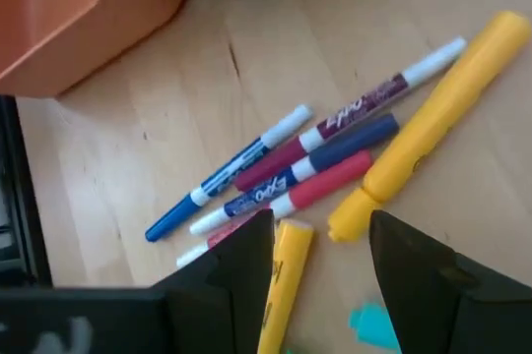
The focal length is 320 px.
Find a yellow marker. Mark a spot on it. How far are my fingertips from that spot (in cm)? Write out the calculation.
Where the fingertips would meet: pixel (326, 232), depth ~ 10.9 cm
Yellow marker: pixel (497, 44), depth ~ 14.3 cm
Ahead = object depth - fingertip depth = 14.3 - 10.9 = 3.4 cm
Right of the fingertips ~ 8.0 cm
Down from the fingertips ~ -7.9 cm
Distance = sqrt(ahead**2 + right**2 + down**2) = sqrt(3.4**2 + 8.0**2 + (-7.9)**2) = 11.7 cm
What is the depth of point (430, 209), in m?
0.165
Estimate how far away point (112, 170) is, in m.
0.264
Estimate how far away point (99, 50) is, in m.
0.232
